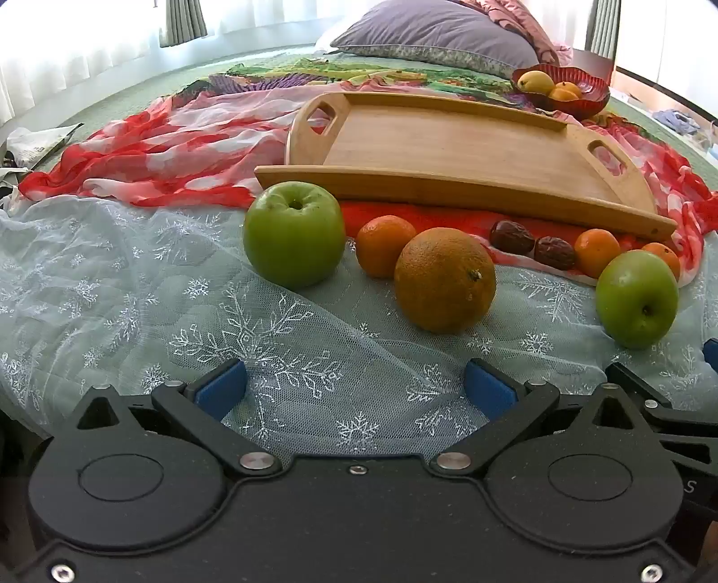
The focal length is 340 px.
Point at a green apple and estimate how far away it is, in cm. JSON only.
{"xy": [293, 233], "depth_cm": 16.0}
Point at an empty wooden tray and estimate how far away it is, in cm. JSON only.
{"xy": [448, 148], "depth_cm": 31.0}
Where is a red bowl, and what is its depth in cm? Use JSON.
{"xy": [587, 104], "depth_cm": 44.3}
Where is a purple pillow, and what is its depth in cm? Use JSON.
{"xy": [430, 34], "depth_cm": 79.4}
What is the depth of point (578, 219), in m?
0.224
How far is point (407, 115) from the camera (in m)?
0.380
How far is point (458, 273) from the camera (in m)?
0.144
